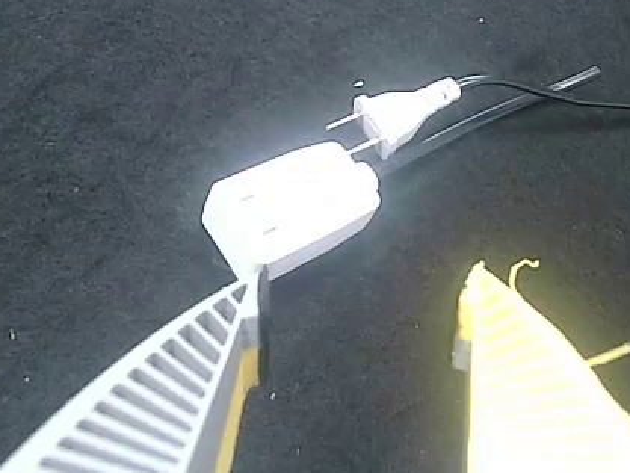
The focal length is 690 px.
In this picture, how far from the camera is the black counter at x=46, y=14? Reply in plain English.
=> The black counter at x=46, y=14 sits 0.245 m from the camera.
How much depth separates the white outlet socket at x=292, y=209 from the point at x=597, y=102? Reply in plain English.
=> The depth of the point at x=597, y=102 exceeds that of the white outlet socket at x=292, y=209 by 0.098 m.
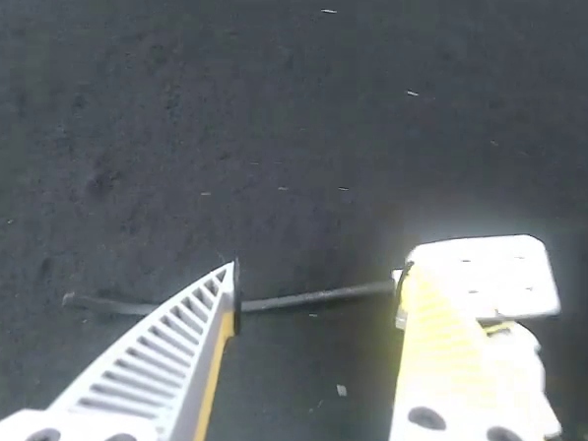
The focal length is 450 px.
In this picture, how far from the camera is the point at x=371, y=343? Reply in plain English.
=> The point at x=371, y=343 sits 0.188 m from the camera.
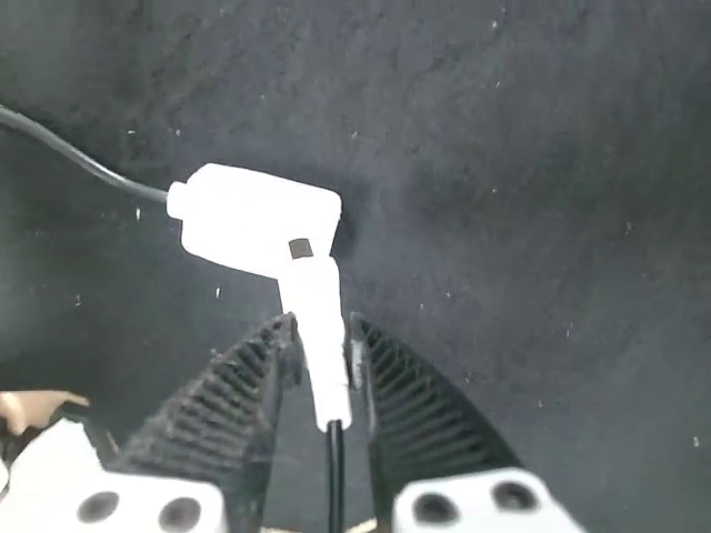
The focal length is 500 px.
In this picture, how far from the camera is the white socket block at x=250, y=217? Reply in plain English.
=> The white socket block at x=250, y=217 sits 0.164 m from the camera.
